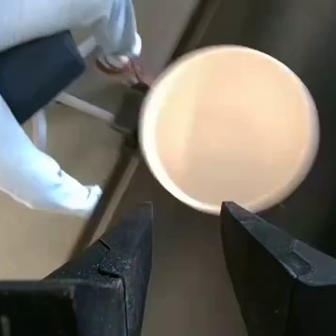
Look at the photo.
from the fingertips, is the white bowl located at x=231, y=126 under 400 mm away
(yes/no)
yes
